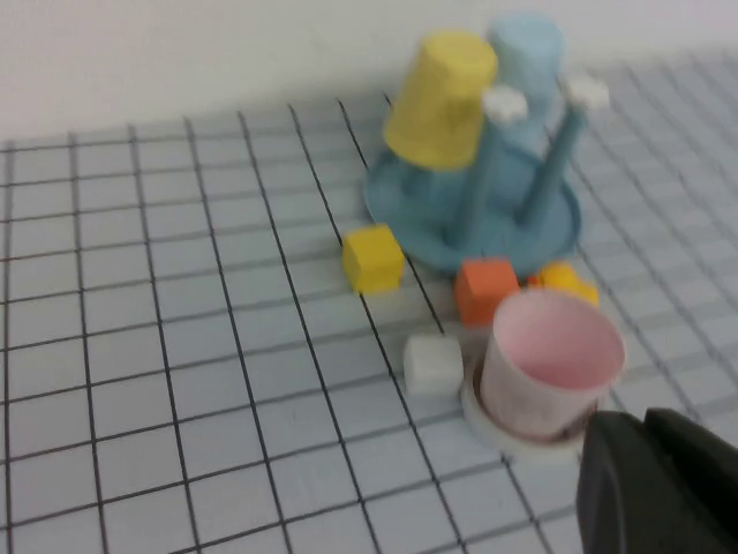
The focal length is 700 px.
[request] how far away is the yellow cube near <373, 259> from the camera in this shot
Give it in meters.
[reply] 0.49 m.
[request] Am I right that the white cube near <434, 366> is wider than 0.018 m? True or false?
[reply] True.
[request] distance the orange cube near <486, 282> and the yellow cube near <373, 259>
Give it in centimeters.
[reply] 8 cm.
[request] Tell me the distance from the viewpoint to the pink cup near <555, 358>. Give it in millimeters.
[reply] 461 mm.
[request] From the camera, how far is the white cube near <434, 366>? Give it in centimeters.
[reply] 45 cm.
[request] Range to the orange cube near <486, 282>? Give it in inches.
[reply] 19 in.
